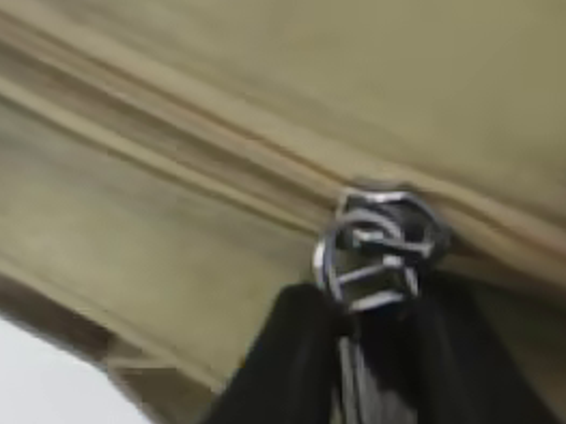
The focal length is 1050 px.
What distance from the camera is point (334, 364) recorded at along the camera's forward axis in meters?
0.110

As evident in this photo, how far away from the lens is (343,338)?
0.373ft

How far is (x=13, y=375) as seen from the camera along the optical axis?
393mm

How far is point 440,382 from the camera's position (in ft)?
0.315

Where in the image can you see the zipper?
(125, 123)

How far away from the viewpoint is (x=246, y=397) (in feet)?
0.311

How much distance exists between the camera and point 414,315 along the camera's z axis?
0.365 feet

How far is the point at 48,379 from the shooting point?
38.8 cm
